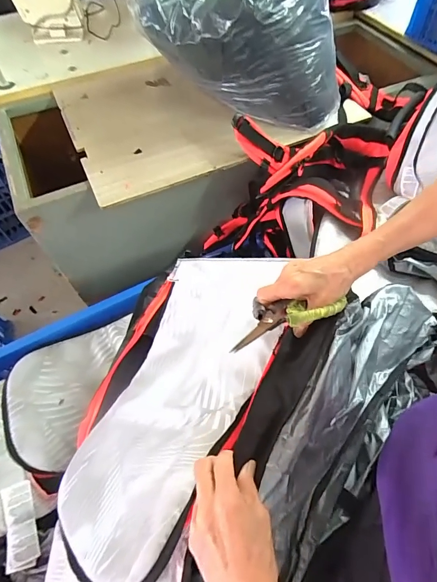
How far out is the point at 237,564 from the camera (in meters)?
0.272

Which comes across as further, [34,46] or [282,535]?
[34,46]

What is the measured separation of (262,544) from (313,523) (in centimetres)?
20.9

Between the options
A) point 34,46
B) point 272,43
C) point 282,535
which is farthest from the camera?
point 34,46

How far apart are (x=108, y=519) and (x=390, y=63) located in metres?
1.372

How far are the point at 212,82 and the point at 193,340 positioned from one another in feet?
1.841

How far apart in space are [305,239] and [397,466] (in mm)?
505

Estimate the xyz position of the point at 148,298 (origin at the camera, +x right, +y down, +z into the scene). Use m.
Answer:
(-0.142, 0.014, 0.698)

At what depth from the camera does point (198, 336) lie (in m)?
0.551

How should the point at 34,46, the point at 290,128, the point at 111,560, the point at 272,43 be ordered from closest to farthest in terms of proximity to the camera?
1. the point at 111,560
2. the point at 272,43
3. the point at 290,128
4. the point at 34,46

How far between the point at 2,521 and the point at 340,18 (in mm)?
1553

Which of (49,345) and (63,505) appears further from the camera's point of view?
(49,345)

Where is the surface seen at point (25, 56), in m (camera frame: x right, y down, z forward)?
(-0.574, -0.698, 1.012)

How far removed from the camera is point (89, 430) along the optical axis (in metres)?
0.582

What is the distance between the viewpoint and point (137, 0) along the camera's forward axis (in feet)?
2.249

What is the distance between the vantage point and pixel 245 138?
0.713m

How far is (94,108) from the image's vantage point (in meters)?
0.867

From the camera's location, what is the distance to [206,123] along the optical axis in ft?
2.653

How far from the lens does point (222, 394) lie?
451 millimetres

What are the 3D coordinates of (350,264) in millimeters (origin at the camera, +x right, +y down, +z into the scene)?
(146, -29, 369)

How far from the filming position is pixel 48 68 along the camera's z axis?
94.9cm

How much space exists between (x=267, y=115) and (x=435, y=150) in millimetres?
368

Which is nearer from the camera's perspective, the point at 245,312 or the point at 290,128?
the point at 245,312
